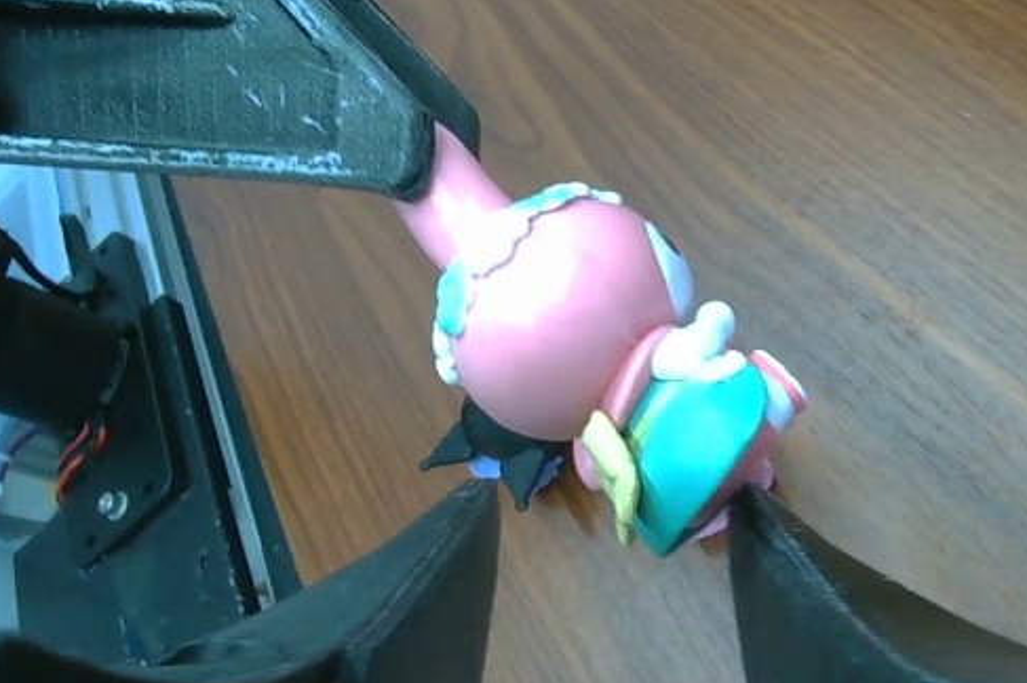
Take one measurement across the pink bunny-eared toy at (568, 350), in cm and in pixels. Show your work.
Physical size ≈ 5.3 cm
Edges: (437, 296), (778, 437)
Size in the image = √((778 − 437)² + (437 − 296)²) = 369 px
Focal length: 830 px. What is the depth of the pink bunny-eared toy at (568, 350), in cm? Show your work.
Depth = focal length × physical size ÷ size in the image = 830 × 5.3 ÷ 369 = 11.9 cm
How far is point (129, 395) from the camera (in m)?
0.407
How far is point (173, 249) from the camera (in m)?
0.464
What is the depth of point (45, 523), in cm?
41.3
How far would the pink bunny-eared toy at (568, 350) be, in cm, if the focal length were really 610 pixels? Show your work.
Depth = focal length × physical size ÷ size in the image = 610 × 5.3 ÷ 369 = 8.8 cm
